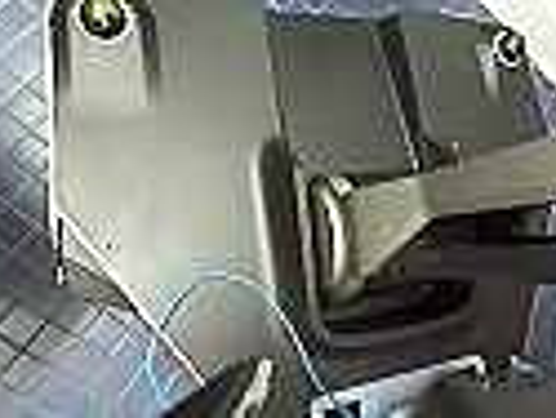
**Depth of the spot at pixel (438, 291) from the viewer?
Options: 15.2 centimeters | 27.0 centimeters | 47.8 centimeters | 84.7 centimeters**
47.8 centimeters

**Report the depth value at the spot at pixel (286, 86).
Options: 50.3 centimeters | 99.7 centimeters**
50.3 centimeters

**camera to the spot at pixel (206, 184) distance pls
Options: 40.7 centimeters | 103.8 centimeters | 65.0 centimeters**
40.7 centimeters

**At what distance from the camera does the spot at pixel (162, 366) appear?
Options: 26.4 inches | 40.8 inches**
26.4 inches

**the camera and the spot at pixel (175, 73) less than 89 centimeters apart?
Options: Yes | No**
Yes

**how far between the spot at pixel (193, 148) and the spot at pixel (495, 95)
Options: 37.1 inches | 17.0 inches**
17.0 inches

